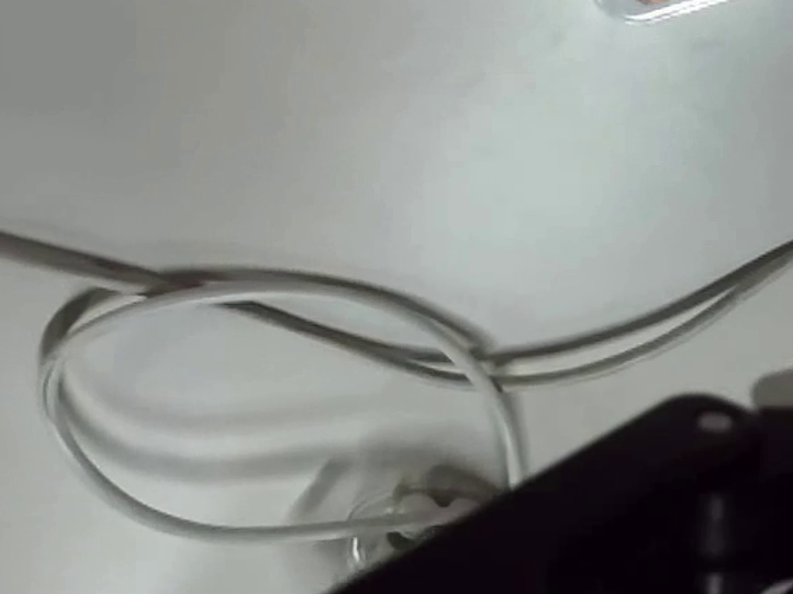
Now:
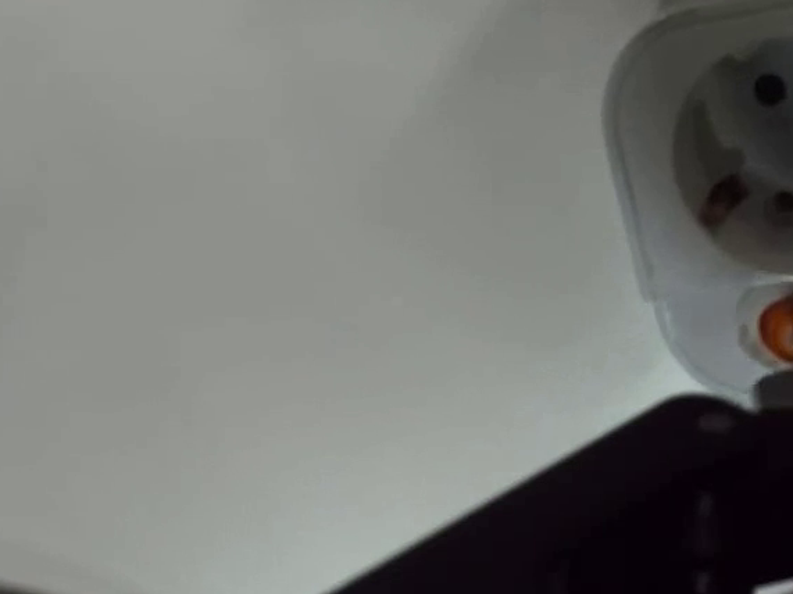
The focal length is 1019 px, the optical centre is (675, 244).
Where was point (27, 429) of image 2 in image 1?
[184, 155]
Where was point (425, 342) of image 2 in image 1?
[442, 46]
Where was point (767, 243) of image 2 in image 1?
out of view
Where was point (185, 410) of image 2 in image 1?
[294, 119]
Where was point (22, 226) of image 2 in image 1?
[174, 22]
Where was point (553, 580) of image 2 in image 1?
on the gripper
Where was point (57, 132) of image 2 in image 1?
out of view
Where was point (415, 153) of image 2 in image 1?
out of view
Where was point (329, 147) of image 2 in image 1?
out of view
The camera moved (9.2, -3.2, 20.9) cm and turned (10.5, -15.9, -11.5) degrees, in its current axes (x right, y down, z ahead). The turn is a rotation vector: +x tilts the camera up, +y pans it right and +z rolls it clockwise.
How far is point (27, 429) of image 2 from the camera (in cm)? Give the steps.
Match in image 1: (184, 155)
Lens distortion: small
With the camera's turn undone = (184, 155) rotated by (-10.5, 15.9, 11.5) degrees = (506, 281)
Parallax in x = 506 − 27 = 479 px
Pixels from centre = 506 − 675 = -169 px
Depth = (focal length × move right − pixels from centre × move ahead) ÷ parallax = (1019 × 9.2 − (-169) × 20.9) ÷ 479 = (9374.8 − (-3532.1)) ÷ 479 = 12906.9 ÷ 479 = 26.9 cm
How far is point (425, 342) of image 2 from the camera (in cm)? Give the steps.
Match in image 1: (442, 46)
Lens distortion: small
With the camera's turn undone = (442, 46) rotated by (-10.5, 15.9, 11.5) degrees = (753, 224)
Parallax in x = 753 − 425 = 328 px
Pixels from centre = 753 − 675 = 78 px
Depth = (focal length × move right − pixels from centre × move ahead) ÷ parallax = (1019 × 9.2 − 78 × 20.9) ÷ 328 = (9374.8 − 1630.2) ÷ 328 = 7744.6 ÷ 328 = 23.6 cm
